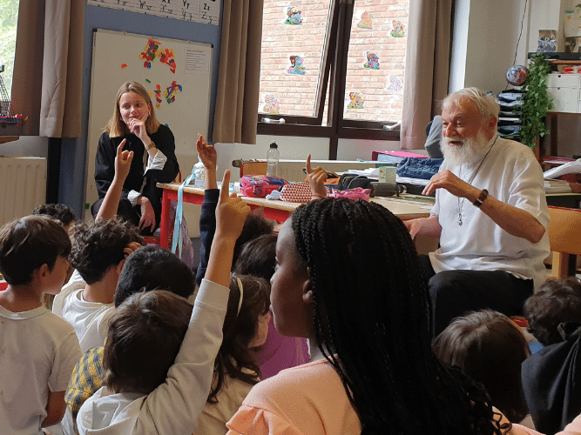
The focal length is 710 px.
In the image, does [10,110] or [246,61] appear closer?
[10,110]

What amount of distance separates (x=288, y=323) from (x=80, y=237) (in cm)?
124

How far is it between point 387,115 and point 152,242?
327 centimetres

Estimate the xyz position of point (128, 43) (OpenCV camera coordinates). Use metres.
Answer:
(-1.01, -1.09, 4.40)

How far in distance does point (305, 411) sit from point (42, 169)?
3792 mm

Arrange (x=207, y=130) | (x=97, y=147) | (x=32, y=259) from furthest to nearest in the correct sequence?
(x=207, y=130) > (x=97, y=147) > (x=32, y=259)

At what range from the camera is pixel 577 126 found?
6542 millimetres

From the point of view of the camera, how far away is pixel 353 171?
3.77m

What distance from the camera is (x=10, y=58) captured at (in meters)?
4.12

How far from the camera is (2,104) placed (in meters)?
4.05

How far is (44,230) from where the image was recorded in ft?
5.53

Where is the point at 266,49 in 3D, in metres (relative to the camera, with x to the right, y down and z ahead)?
(-0.19, -1.30, 5.44)

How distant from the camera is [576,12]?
643 centimetres

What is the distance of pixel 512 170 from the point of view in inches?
103

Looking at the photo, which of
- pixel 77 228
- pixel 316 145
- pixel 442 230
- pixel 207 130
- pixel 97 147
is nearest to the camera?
pixel 77 228

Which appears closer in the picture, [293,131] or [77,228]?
[77,228]

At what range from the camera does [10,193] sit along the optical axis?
4116 millimetres

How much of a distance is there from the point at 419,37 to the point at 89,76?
294 cm

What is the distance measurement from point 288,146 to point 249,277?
4.18 meters

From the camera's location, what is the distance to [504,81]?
6.61 m

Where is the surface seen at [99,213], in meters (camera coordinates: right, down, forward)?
(-0.71, -0.01, 2.61)

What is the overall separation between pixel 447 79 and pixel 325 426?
5822 millimetres

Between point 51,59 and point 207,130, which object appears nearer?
point 51,59
